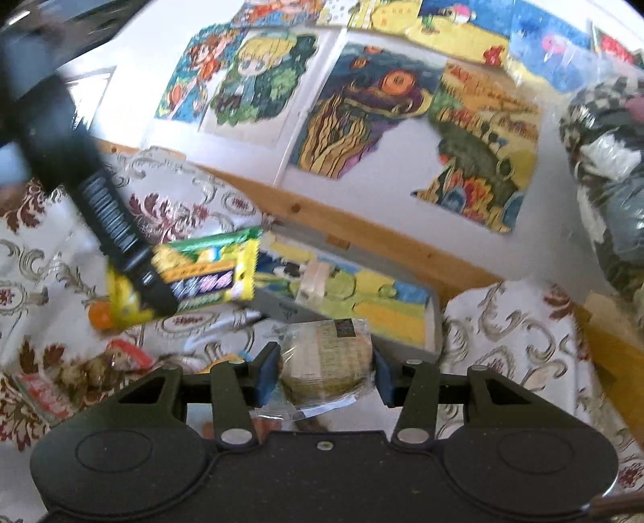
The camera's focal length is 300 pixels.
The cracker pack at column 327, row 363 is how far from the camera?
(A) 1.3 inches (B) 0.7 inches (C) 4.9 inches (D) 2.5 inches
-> C
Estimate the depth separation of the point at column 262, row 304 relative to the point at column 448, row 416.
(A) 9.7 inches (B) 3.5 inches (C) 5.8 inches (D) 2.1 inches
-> B
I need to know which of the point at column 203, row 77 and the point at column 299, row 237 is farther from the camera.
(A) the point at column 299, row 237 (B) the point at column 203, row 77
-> B
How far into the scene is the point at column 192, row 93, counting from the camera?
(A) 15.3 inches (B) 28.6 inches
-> B
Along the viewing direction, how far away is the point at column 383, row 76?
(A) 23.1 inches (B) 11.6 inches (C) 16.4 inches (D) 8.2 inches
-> A
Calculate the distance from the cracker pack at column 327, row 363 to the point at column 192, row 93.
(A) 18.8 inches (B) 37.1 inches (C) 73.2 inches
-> B
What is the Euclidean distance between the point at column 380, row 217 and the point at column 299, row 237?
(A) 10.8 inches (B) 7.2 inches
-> B
